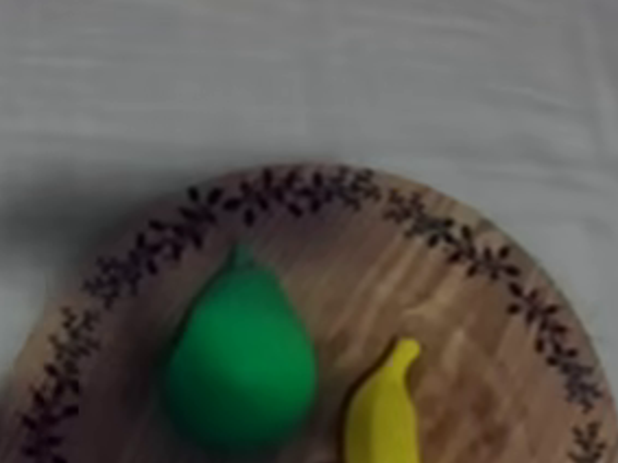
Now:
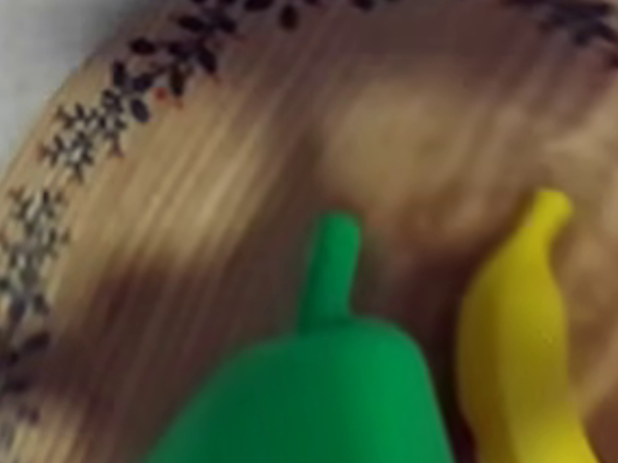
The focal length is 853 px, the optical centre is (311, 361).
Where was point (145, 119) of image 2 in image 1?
[154, 272]
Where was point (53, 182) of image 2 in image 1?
[92, 306]
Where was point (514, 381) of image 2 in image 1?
[381, 454]
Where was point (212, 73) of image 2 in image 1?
[199, 248]
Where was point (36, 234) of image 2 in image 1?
[77, 339]
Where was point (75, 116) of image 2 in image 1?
[109, 265]
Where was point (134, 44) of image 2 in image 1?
[151, 223]
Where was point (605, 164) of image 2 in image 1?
[444, 325]
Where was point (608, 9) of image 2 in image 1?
[451, 223]
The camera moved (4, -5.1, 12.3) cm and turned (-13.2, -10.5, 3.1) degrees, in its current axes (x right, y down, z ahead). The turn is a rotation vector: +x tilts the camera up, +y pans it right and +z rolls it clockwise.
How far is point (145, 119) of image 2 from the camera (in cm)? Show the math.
In image 1: (154, 272)
Lens distortion: too large to triangulate
Depth by eye: about 23.0 cm
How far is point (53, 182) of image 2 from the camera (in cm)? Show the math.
In image 1: (92, 306)
Lens distortion: too large to triangulate
Depth by eye: about 22.9 cm
